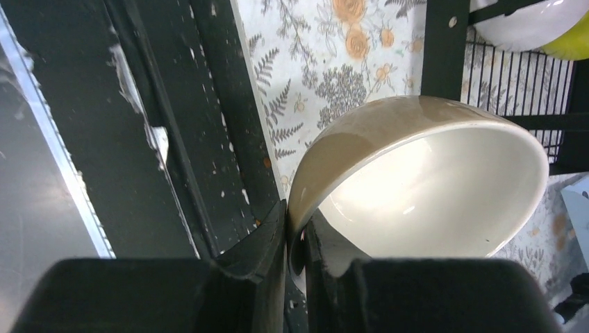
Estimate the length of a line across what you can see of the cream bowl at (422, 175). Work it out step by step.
Actual span ~ 10.0 cm
Edge pixels: (289, 204), (547, 157)
Apparent span = sqrt((547 - 289)**2 + (204 - 157)**2) = 262 px
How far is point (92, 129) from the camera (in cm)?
22.3
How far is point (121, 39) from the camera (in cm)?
22.5
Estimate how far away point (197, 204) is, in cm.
26.5
